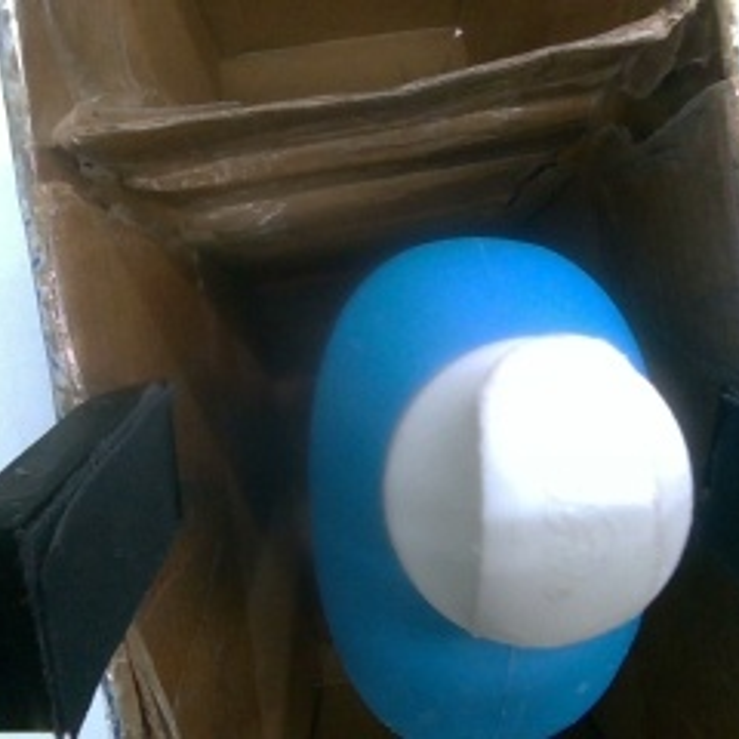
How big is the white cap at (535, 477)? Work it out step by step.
Actual size: about 3.0 cm
Opposite edges: (516, 339), (559, 644)
Apparent size = sqrt((559 - 516)^2 + (644 - 339)^2) = 308 px
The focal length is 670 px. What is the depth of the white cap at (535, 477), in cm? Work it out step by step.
Distance = focal length * actual size / apparent size = 670 * 3.0 / 308 = 6.5 cm
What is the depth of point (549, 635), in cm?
6.6
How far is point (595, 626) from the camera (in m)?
0.066
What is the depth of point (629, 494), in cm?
6.4
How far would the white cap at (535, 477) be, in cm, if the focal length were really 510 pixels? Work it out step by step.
Distance = focal length * actual size / apparent size = 510 * 3.0 / 308 = 5.0 cm
